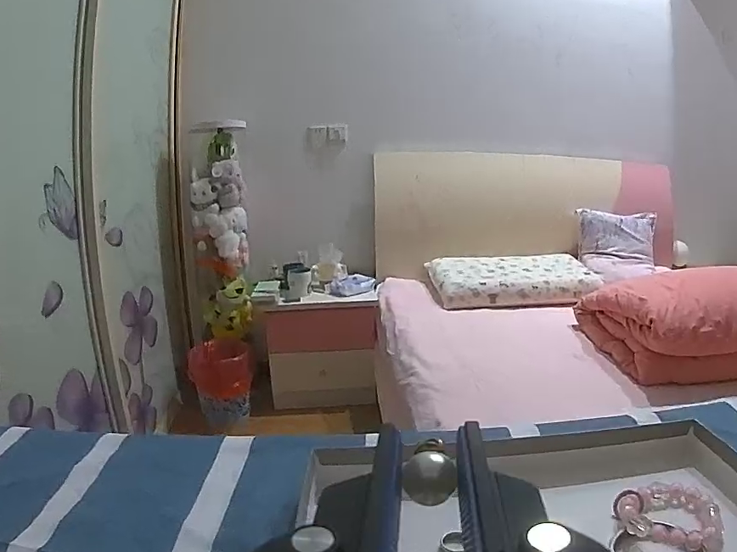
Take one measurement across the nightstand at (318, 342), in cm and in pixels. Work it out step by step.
Physical size ≈ 46.7 cm
Edge pixels: (315, 292), (323, 406)
Size in pixels = √((323 − 315)² + (406 − 292)²) = 114 px
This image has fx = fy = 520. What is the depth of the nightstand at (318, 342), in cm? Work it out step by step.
Depth = focal length × physical size / size in pixels = 520 × 46.7 / 114 = 213.0 cm
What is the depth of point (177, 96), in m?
1.97
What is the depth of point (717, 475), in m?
0.36
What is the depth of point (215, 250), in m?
2.00
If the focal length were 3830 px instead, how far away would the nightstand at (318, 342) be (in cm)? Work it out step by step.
Depth = focal length × physical size / size in pixels = 3830 × 46.7 / 114 = 1569.0 cm
